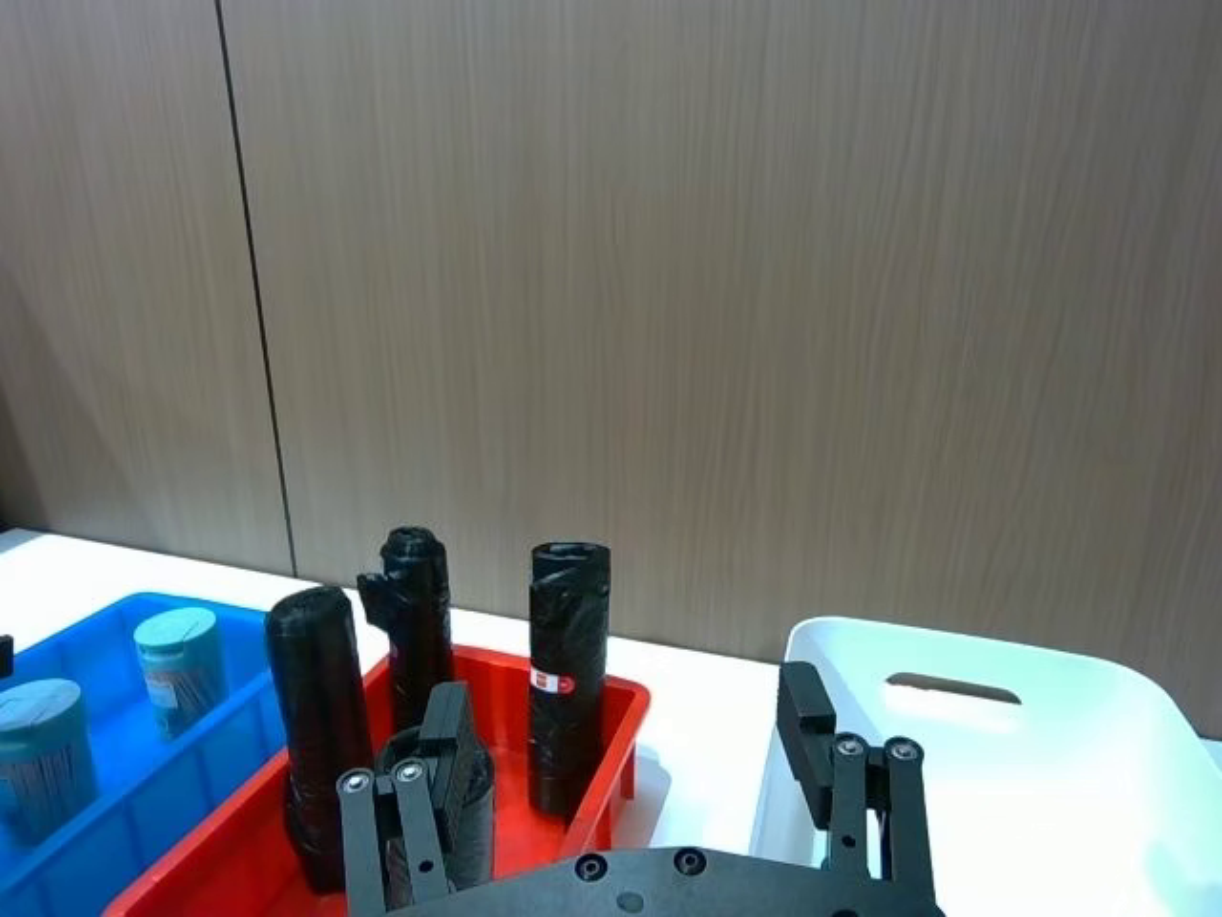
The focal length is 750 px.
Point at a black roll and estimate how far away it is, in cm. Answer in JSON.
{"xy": [308, 629], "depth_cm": 35.6}
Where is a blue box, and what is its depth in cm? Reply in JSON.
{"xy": [159, 788], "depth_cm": 39.3}
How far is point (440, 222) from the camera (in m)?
0.59
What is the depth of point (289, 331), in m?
0.67
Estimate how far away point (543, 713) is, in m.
0.43
